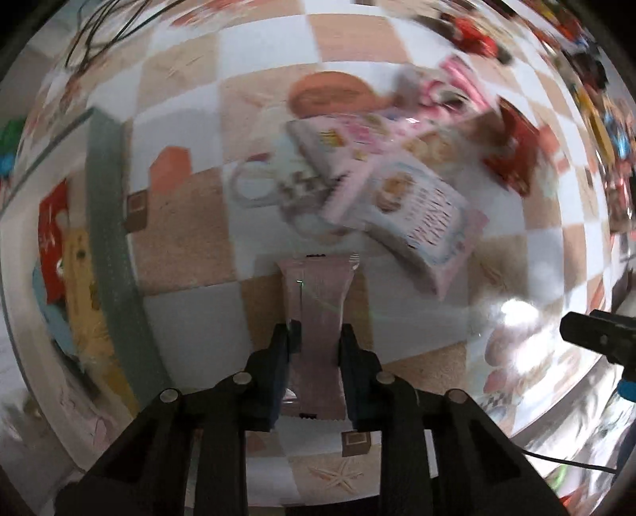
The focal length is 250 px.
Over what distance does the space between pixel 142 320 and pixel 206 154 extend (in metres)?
0.100

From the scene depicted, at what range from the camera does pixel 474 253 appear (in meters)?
0.119

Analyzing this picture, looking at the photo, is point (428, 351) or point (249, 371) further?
point (428, 351)

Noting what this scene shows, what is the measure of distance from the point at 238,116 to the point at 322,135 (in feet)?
0.160

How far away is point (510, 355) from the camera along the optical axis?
125 millimetres

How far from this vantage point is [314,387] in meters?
0.110

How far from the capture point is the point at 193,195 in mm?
112

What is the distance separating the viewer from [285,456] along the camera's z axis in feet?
0.410

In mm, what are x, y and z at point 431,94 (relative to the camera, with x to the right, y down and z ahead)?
(66, -98, 98)

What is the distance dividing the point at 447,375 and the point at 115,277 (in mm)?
207

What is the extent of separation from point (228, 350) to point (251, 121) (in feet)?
0.399

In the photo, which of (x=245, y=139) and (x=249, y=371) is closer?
(x=249, y=371)

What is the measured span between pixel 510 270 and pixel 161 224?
0.212 metres

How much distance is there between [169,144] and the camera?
0.108 metres

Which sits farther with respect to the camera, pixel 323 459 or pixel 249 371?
pixel 323 459

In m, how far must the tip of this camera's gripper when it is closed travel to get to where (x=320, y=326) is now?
0.026

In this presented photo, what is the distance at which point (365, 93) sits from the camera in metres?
0.109

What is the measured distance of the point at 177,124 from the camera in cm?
10.7

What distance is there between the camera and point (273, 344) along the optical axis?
0.316 ft

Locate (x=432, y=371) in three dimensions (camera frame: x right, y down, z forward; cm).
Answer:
(7.1, 6.0, 12.4)

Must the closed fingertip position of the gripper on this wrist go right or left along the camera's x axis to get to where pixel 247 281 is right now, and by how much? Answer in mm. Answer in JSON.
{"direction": "left", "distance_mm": 31}

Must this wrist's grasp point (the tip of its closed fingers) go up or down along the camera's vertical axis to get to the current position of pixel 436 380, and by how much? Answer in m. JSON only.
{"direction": "down", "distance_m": 0.032}

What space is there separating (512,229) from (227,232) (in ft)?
0.566

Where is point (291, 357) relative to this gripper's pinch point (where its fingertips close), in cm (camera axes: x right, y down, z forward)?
(-1.0, 0.6, -2.2)

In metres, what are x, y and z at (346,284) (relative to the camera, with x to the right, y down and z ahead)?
(0.015, 0.006, 0.105)
